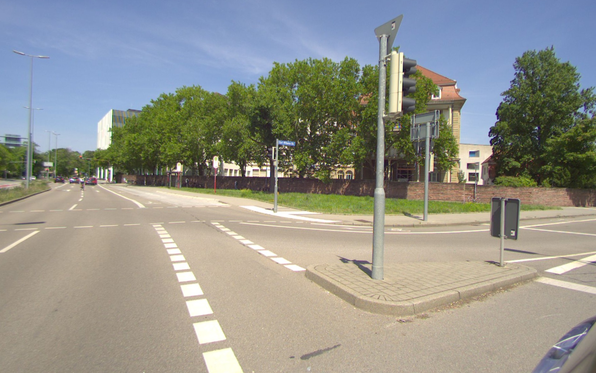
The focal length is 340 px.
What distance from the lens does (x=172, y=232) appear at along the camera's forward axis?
939 cm

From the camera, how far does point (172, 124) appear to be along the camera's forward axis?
56383mm

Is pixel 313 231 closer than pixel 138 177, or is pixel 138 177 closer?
pixel 313 231

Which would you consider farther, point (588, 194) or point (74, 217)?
point (588, 194)

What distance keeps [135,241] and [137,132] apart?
62893 mm

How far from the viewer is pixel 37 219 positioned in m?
11.7

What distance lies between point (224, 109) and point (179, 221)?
153 feet

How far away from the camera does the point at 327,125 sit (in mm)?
51282

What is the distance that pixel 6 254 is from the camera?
645 centimetres

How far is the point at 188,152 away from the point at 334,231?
50077 millimetres

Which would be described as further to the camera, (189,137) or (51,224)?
(189,137)

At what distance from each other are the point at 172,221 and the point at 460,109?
53578 millimetres

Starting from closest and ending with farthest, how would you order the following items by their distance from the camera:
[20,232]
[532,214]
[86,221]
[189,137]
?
[20,232]
[86,221]
[532,214]
[189,137]

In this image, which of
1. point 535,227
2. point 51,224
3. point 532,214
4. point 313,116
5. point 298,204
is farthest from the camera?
point 313,116

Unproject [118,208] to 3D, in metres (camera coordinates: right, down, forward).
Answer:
(-8.57, 1.01, 15.94)

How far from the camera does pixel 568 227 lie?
15.8 meters

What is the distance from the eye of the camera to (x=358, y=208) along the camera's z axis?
718 inches

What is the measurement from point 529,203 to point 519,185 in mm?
7308

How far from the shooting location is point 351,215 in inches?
650

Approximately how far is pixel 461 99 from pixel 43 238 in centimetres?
5723

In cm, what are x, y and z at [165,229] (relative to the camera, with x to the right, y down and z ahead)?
(-398, 123, 1004)

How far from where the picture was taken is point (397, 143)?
41.0m

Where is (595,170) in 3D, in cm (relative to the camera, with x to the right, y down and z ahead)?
(3772, -200, 4313)
